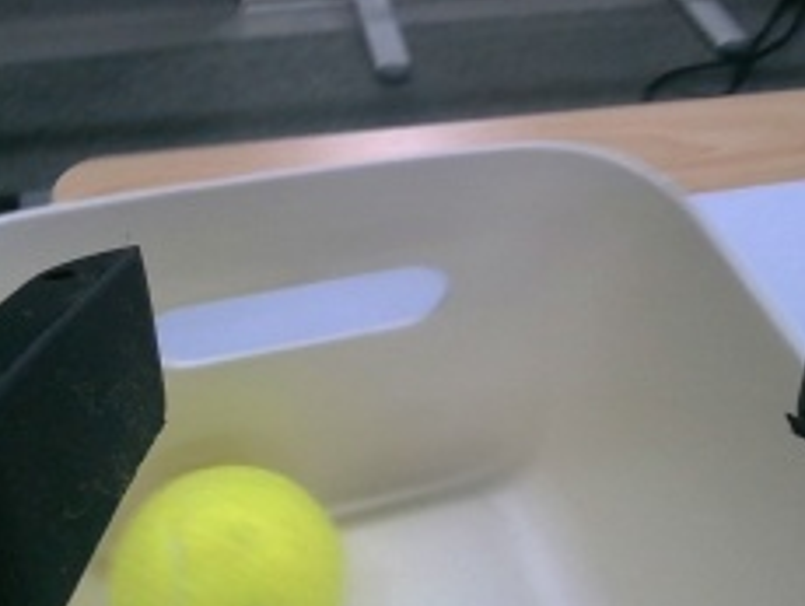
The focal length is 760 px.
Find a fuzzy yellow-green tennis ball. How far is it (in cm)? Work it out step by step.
Pixel: (225, 576)
Edges: (110, 583), (341, 583)
Size in pixels = 341 - 110 = 231 px
True size ~ 6.2 cm
Depth = focal length * true size / size in pixels = 760 * 6.2 / 231 = 20.4 cm
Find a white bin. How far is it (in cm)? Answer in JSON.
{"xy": [642, 604], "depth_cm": 22.8}
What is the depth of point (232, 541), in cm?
20.2
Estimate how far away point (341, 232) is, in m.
0.19
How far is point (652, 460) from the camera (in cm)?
21.0
